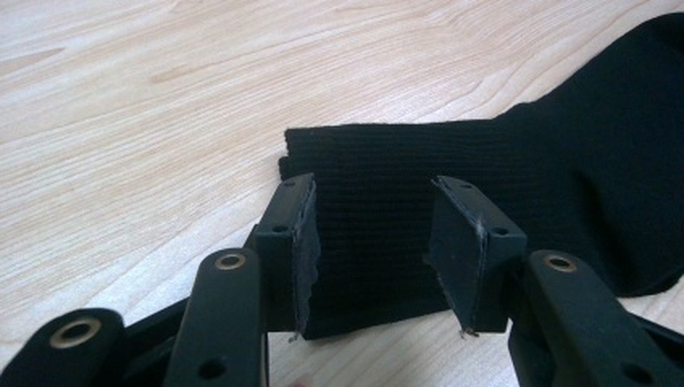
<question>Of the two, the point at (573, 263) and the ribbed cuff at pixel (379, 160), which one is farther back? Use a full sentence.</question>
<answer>Comparing the ribbed cuff at pixel (379, 160) and the point at (573, 263), the more distant object is the ribbed cuff at pixel (379, 160).</answer>
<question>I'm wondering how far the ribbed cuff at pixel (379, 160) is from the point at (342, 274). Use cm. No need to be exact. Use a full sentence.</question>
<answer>The real-world distance between the point at (342, 274) and the ribbed cuff at pixel (379, 160) is approximately 5 cm.</answer>
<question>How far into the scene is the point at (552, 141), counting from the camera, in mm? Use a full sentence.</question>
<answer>Relative to the camera, the point at (552, 141) sits at a depth of 162 mm.</answer>
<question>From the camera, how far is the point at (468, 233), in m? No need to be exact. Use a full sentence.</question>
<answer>Seen from the camera, the point at (468, 233) lies at a depth of 0.08 m.</answer>
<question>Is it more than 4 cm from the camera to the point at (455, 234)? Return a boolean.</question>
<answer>True</answer>
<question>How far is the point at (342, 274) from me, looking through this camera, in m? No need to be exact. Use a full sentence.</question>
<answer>Along the camera's viewing axis, the point at (342, 274) is 0.11 m out.</answer>
